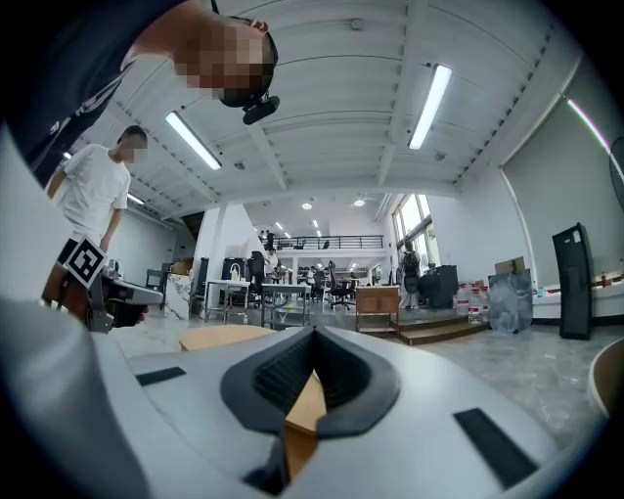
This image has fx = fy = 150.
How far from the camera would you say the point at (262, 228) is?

7.0 m

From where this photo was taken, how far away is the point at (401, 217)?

5.7 m

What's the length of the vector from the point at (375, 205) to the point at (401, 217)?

1.3 m

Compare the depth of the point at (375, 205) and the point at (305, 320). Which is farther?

the point at (375, 205)

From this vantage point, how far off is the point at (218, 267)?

3.0 m

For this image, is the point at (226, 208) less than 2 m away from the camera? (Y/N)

N

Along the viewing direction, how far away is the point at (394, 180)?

2.7 m

